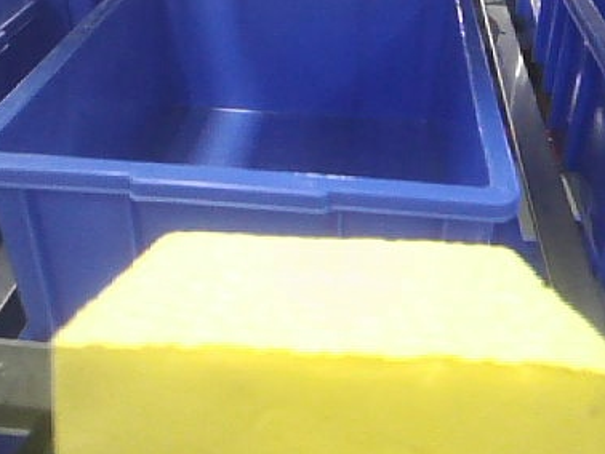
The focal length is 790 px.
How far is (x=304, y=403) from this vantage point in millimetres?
74

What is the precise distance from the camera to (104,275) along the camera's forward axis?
493 mm

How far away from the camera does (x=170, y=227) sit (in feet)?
1.685

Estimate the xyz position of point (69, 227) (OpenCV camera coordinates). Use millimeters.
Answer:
(-143, 1, 495)

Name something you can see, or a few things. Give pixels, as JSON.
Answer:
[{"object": "blue bin", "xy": [245, 167]}]

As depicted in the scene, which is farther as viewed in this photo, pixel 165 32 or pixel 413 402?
pixel 165 32

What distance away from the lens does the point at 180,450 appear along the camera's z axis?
0.248 feet

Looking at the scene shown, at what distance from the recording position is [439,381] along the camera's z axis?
74mm

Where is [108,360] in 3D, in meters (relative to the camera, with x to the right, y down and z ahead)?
(-0.018, 0.012, 0.073)

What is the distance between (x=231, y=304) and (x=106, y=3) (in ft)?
2.324

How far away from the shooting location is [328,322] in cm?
7.9

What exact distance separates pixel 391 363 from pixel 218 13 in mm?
857

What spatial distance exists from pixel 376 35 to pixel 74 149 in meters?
0.377

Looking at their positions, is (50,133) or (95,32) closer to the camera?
(50,133)

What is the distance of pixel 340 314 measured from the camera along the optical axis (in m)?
0.081

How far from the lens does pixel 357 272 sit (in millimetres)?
94

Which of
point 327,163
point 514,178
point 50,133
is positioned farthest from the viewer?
point 327,163
